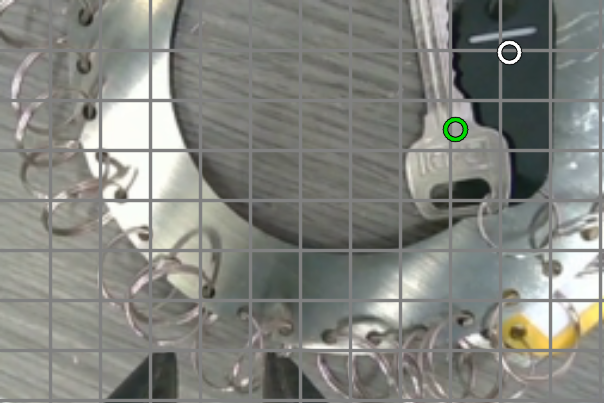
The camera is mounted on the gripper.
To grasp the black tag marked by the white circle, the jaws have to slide right.
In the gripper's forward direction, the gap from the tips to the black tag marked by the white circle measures 5 centimeters.
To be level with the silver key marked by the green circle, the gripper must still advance 4 centimeters.
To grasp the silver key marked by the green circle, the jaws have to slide right.
